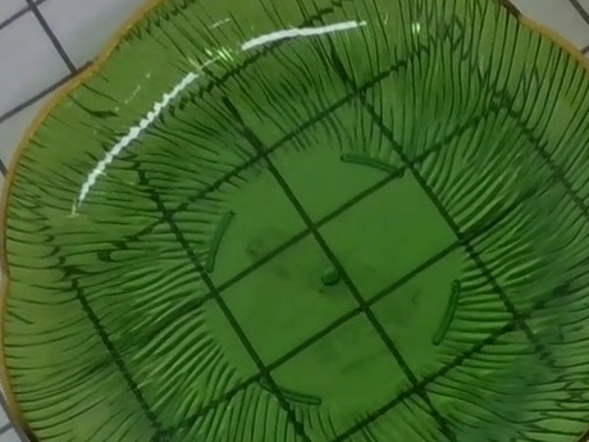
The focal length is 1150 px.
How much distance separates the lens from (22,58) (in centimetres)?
52.7

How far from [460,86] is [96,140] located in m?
0.15

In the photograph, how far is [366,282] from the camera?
462 millimetres

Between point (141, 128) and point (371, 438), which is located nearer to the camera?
point (371, 438)

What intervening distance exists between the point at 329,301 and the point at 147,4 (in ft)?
0.45

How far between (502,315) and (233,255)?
11.2 cm

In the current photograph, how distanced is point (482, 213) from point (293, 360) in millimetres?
96

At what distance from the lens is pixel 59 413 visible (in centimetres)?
44.5

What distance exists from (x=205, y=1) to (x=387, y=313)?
0.469 feet

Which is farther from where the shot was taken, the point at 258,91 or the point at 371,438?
the point at 258,91

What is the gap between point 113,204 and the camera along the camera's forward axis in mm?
486

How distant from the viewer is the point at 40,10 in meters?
0.53

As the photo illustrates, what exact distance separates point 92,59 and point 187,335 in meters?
0.13

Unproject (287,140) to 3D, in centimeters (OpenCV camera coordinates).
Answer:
(-0.3, -3.3, 48.6)

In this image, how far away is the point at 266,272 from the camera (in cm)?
47.1

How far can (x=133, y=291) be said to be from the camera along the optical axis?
1.570ft

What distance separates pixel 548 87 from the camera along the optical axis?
0.45 metres

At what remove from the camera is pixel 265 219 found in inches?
18.81

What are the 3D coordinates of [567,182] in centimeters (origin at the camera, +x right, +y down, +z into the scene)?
(10.7, -1.5, 44.8)

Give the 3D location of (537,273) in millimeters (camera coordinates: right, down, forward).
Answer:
(95, 20, 447)

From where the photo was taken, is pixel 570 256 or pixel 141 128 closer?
pixel 570 256
